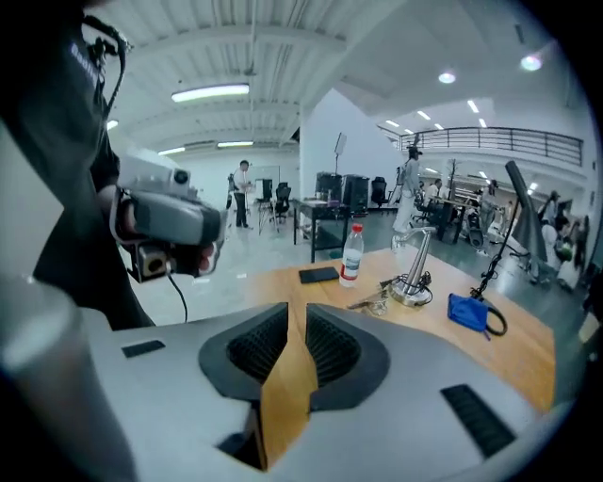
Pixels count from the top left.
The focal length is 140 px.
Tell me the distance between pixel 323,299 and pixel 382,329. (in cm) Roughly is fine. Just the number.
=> 41
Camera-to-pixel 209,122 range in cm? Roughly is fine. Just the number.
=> 269
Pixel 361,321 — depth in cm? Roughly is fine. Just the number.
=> 7
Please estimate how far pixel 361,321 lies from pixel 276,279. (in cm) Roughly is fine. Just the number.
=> 50
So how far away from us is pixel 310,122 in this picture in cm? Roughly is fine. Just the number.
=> 246
